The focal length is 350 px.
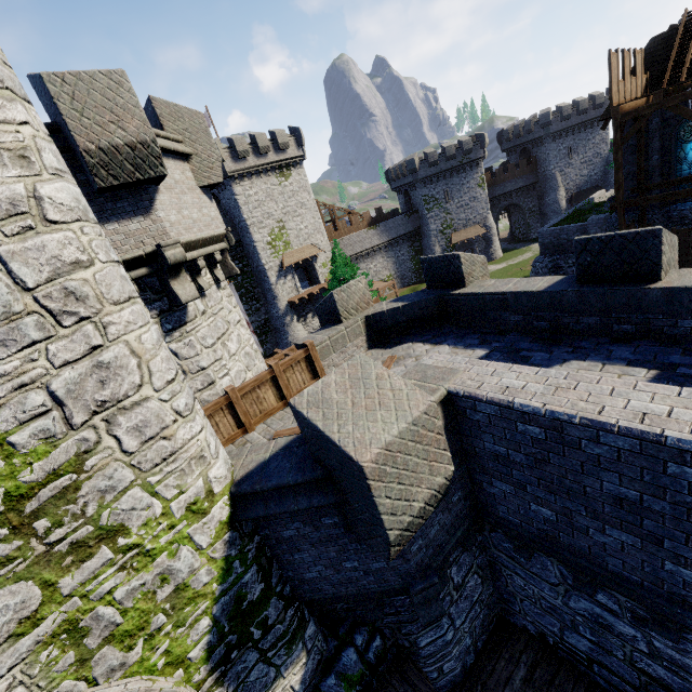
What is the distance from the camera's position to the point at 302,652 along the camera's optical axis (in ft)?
18.9

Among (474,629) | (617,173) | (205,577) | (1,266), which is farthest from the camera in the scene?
(617,173)

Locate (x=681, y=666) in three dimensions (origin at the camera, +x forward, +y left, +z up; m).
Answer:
(5.19, -5.04, -4.81)

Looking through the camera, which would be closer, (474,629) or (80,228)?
(80,228)

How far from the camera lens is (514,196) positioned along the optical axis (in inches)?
2128

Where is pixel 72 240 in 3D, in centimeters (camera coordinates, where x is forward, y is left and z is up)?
(350, 276, 107)

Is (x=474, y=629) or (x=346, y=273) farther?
(x=346, y=273)

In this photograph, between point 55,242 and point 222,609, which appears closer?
point 55,242

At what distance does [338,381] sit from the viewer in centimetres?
465

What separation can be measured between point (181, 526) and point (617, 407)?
5.41 meters

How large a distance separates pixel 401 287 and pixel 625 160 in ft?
107

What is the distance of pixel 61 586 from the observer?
11.9 feet

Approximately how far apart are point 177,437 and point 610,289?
7856 millimetres

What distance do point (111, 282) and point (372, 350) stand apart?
24.0ft

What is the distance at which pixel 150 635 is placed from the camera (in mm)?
4227

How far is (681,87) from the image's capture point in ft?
53.3

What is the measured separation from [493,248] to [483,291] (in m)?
49.0

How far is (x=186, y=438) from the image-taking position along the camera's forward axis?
4352 millimetres

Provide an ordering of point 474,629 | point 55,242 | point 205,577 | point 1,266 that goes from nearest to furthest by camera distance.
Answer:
1. point 1,266
2. point 55,242
3. point 205,577
4. point 474,629

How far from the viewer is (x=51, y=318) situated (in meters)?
3.38

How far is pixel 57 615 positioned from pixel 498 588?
834 cm

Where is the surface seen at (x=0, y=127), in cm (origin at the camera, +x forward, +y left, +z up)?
(310, 310, 196)

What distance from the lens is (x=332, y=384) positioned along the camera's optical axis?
461 centimetres
